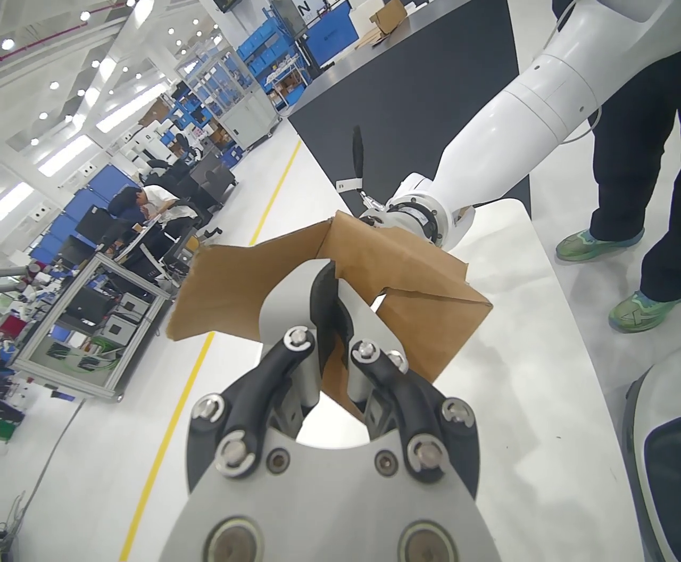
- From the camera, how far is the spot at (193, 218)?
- Estimated at 318 cm.
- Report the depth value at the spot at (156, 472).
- 151 cm, roughly.
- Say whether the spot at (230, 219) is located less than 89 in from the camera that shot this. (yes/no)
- No
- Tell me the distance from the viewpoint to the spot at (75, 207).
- The spot at (75, 207) sits about 524 cm away.
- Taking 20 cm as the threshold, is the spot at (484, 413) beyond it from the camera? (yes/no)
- Yes
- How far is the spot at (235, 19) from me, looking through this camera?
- Roughly 518 cm from the viewpoint.
